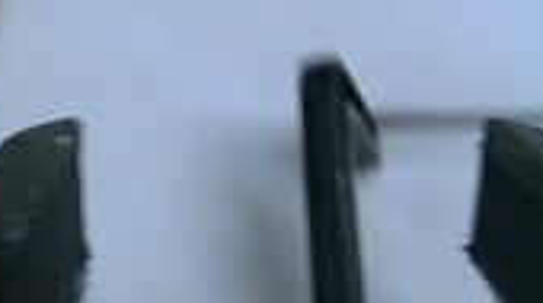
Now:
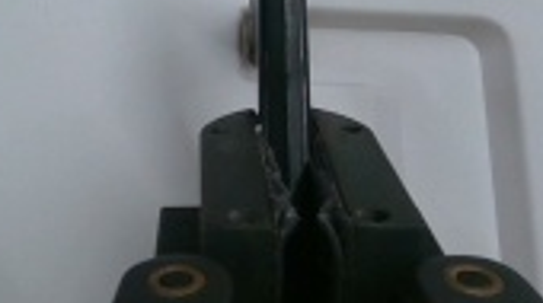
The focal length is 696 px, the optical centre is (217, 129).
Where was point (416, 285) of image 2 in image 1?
on the gripper
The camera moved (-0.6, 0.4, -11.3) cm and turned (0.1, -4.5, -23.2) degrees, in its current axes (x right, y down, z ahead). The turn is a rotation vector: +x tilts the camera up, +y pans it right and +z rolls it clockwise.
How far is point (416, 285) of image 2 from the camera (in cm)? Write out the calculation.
In image 1: it moves with the camera, so can't triangulate
Depth ~ 7.3 cm
